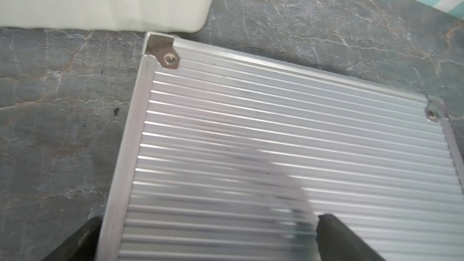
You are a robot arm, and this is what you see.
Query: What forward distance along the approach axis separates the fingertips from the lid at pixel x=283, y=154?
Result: Still 3.4 centimetres.
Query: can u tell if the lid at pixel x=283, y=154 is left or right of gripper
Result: Hmm, right.
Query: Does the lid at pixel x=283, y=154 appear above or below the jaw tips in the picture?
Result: The lid at pixel x=283, y=154 appears above the jaw tips in the picture.
